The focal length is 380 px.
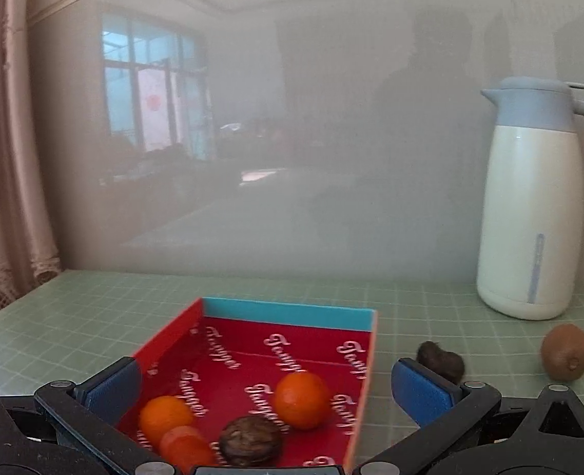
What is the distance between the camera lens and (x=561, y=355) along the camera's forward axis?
246 millimetres

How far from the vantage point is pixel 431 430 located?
71 mm

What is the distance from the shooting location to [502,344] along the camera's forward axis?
330 mm

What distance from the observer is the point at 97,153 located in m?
0.599

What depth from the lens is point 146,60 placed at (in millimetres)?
535

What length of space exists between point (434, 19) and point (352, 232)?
316mm

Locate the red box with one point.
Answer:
[363, 320]

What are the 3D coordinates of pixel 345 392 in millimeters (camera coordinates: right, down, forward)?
(45, 124, 291)

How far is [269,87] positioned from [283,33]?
81 millimetres

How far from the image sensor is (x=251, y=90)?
1.668 feet

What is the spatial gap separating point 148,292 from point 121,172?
225 mm

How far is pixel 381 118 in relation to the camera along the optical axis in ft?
1.556

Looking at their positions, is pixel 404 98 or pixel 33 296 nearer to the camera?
pixel 404 98

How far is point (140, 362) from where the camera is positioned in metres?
0.259

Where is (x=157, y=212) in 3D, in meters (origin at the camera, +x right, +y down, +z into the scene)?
(-0.217, -0.043, 0.593)

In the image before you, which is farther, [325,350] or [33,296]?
[33,296]

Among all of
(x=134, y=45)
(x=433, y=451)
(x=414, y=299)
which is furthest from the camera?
(x=134, y=45)

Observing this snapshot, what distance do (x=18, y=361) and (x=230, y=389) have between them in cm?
25.0
